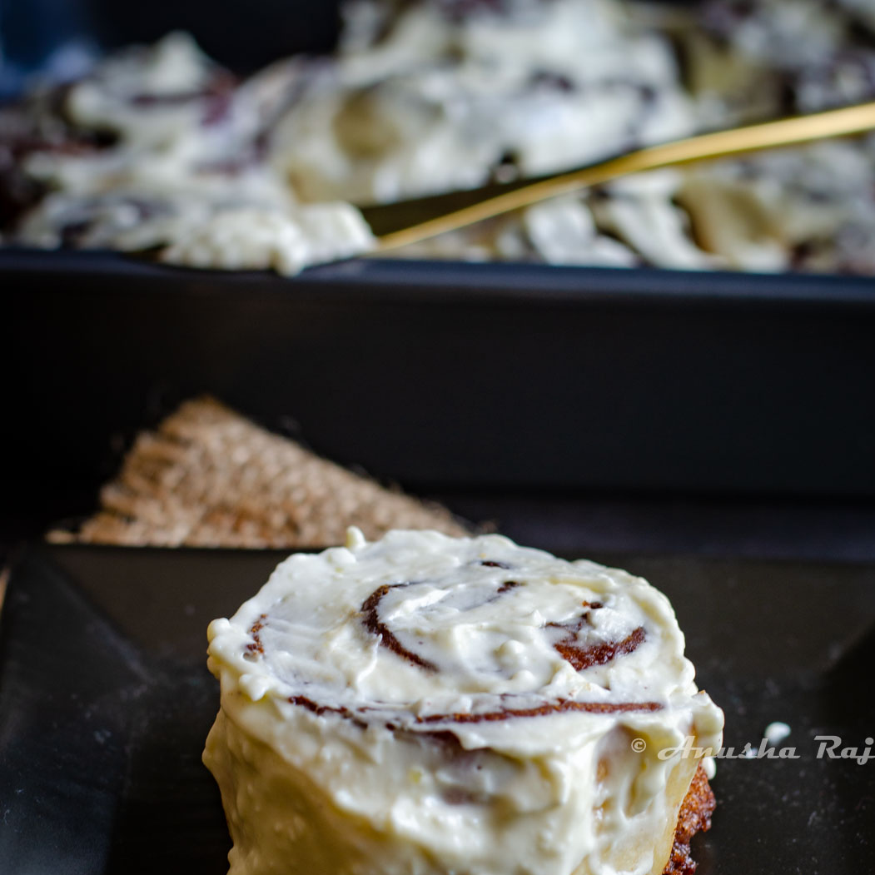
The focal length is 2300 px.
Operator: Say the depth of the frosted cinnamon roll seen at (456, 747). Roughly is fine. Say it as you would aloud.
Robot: Three hundred thirty-six millimetres
